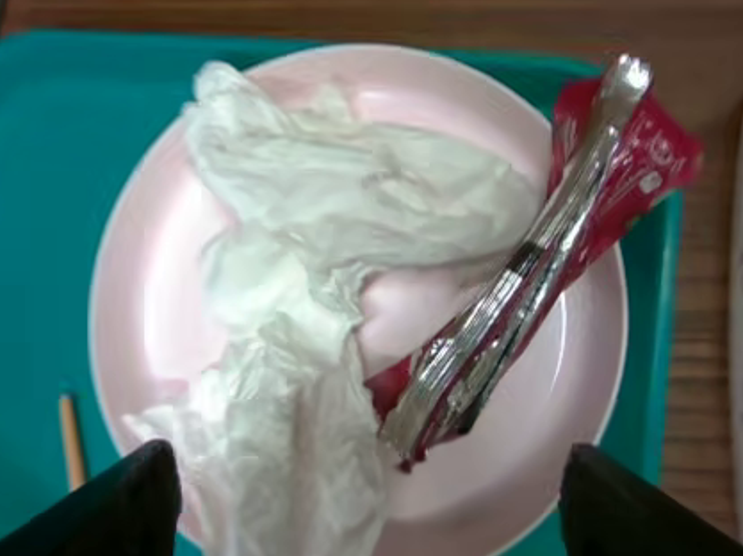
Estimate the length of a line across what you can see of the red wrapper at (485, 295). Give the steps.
Real size ≈ 12.8 cm
Edges: (379, 416), (656, 102)
Size in pixels = sqrt((656 - 379)^2 + (416 - 102)^2) = 419 px
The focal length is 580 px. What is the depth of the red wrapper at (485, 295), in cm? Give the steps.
Depth = focal length * real size / size in pixels = 580 * 12.8 / 419 = 17.7 cm
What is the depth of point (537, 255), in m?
0.158
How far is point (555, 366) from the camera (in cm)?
19.5
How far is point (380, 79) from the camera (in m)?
0.209
